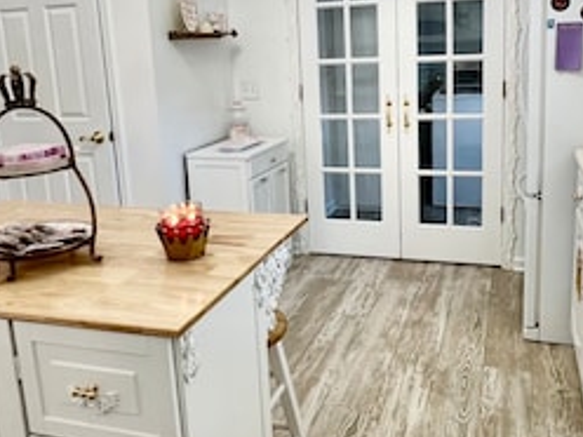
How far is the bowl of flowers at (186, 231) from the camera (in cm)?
132.1
